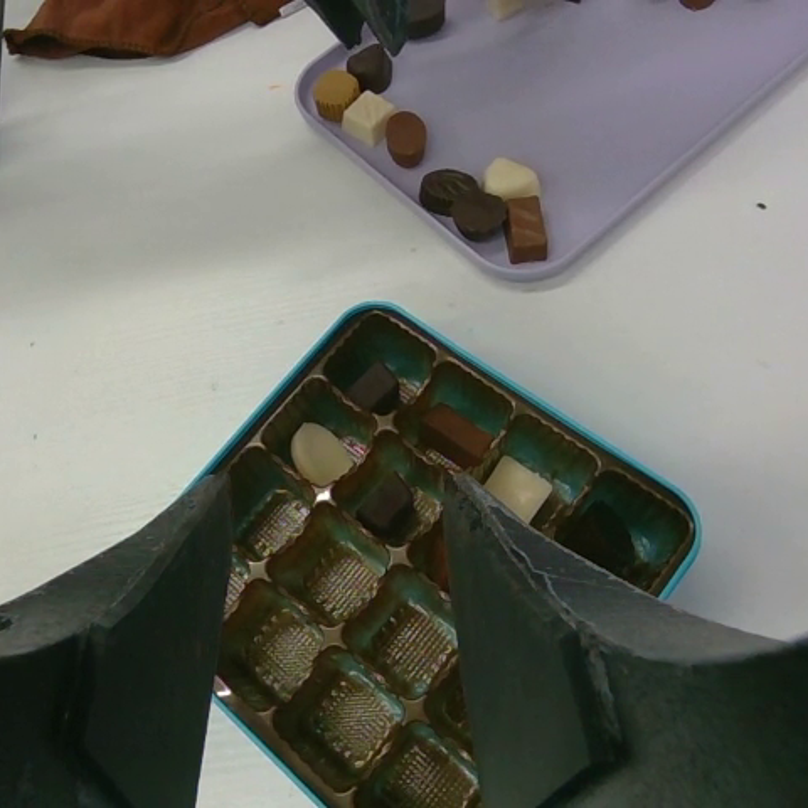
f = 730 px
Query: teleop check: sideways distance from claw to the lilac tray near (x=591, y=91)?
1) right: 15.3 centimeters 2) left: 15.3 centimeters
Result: 1
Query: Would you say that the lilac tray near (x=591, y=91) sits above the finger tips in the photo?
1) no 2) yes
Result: 2
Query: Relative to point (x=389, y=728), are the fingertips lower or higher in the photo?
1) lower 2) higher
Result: 2
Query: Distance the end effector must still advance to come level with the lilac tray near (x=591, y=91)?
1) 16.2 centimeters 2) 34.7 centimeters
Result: 2
